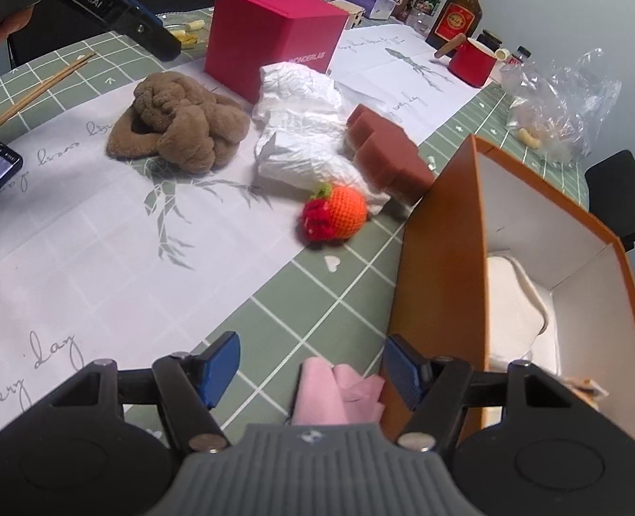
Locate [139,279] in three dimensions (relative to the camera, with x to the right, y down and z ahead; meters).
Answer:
(-0.126, 0.015, 0.231)

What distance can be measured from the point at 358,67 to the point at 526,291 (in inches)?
17.10

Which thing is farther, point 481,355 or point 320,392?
point 320,392

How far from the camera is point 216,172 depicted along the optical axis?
12.12 inches

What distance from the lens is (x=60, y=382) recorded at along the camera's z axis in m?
0.173

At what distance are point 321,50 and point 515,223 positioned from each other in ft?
0.960

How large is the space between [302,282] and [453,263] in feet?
0.380

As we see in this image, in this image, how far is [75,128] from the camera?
0.287m

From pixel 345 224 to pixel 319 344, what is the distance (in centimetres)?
9.6

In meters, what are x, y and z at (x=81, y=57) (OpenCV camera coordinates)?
(-0.327, -0.279, 0.356)

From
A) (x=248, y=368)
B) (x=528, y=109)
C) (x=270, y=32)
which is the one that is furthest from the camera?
(x=528, y=109)

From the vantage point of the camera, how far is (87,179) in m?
0.260

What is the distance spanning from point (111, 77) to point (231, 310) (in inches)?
13.41

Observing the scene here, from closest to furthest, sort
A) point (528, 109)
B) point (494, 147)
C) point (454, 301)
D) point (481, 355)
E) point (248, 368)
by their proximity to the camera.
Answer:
1. point (481, 355)
2. point (454, 301)
3. point (248, 368)
4. point (494, 147)
5. point (528, 109)

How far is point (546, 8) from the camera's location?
63.4cm

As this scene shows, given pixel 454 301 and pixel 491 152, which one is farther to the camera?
pixel 491 152

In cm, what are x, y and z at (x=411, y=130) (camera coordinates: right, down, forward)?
(12.9, -17.4, 45.7)

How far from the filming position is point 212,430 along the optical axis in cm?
5.8

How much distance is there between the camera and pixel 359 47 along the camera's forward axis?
59.4cm

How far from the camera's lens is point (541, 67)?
0.609 m

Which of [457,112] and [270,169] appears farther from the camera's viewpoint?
[457,112]

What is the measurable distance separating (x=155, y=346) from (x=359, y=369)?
142 mm

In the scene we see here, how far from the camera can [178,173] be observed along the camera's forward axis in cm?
29.4
